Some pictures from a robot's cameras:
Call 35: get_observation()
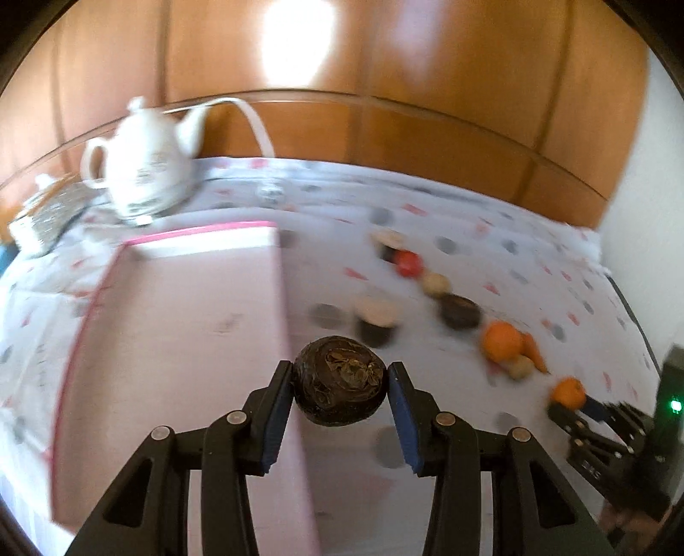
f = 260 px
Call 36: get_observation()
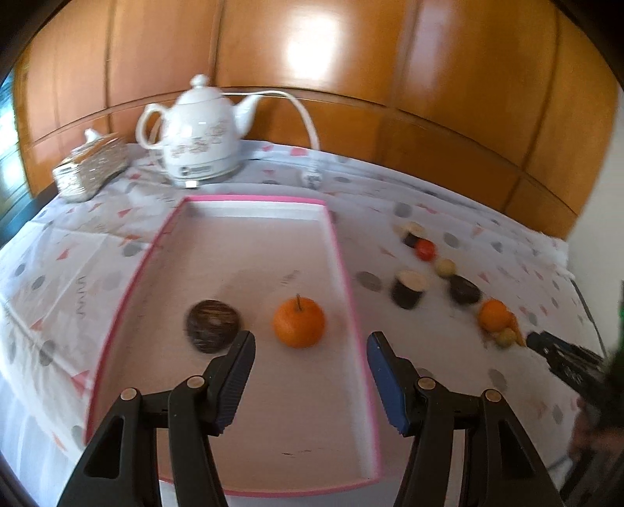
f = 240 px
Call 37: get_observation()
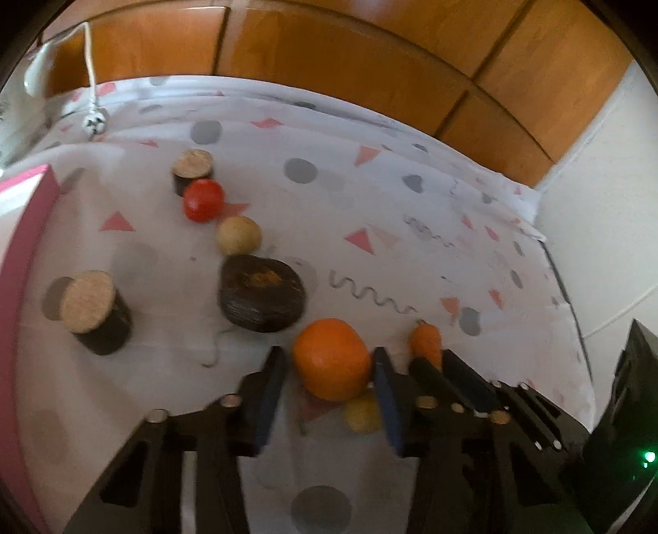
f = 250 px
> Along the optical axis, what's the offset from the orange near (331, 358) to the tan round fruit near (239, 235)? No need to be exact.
approximately 0.03 m
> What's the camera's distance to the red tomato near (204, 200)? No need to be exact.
approximately 0.14 m
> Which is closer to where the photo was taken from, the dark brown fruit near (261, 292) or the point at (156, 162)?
the dark brown fruit near (261, 292)
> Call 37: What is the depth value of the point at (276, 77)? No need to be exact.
approximately 0.27 m
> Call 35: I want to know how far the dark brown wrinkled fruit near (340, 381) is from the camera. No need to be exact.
approximately 0.11 m
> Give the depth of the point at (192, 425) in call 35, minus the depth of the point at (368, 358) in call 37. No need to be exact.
0.03 m
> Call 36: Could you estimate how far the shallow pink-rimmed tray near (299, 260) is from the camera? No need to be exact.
approximately 0.25 m
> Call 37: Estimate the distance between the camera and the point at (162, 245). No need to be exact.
approximately 0.13 m
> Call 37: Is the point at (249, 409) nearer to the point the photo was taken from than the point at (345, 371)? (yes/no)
yes
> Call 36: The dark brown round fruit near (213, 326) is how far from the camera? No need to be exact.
approximately 0.16 m
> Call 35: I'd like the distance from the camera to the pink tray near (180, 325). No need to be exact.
approximately 0.20 m
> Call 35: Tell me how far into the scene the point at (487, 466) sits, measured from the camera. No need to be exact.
approximately 0.06 m
